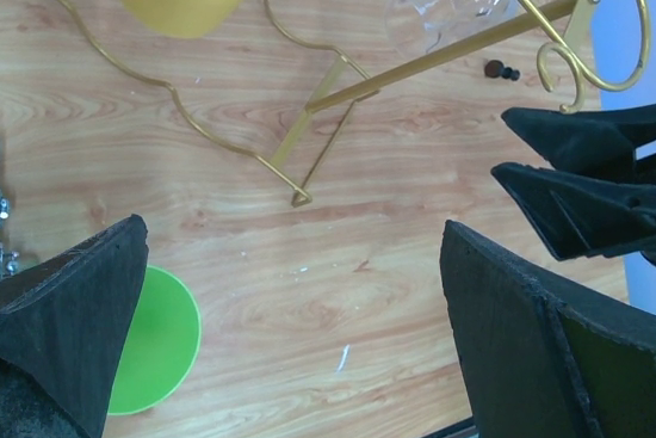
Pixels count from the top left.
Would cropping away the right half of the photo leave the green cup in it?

yes

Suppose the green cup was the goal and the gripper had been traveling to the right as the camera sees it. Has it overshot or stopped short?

overshot

